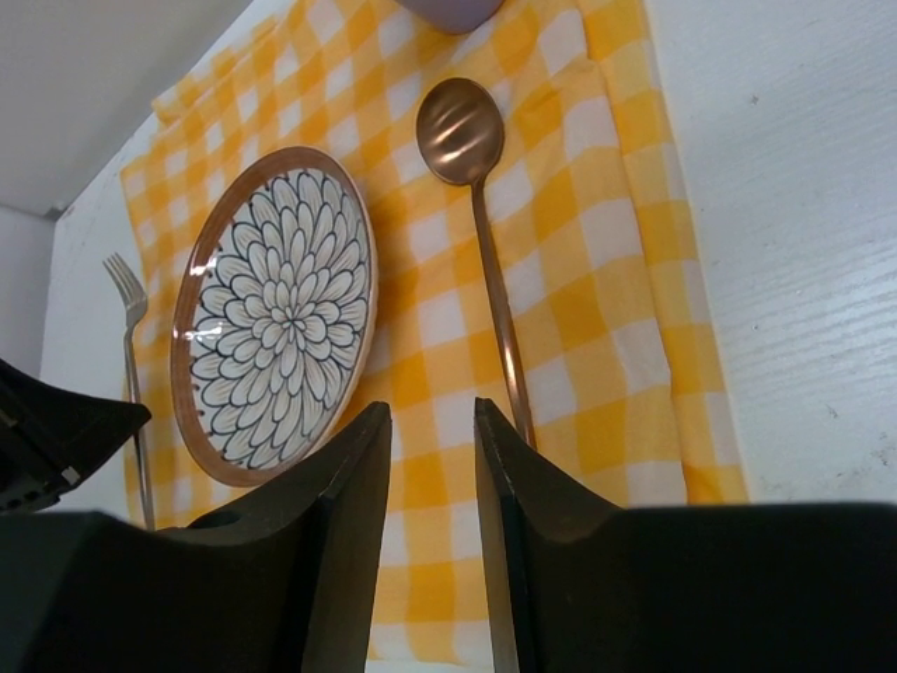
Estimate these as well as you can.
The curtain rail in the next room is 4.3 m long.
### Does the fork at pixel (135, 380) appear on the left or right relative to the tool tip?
Should be left.

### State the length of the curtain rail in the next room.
4.3 m

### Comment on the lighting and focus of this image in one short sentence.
The scene is evenly lit and fairly clear, though a little soft, with the gripper in dark shadow.

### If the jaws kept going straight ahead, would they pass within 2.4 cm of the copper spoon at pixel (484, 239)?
no

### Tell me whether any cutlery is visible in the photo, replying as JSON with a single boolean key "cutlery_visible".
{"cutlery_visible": true}

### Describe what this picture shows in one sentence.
A black gripper is held over a yellow and white checked cloth on a pale surface, with a petal-patterned plate, a silver fork and a copper-coloured spoon laid out below.

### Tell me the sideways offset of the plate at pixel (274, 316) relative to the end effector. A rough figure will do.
Around 11 cm to the left.

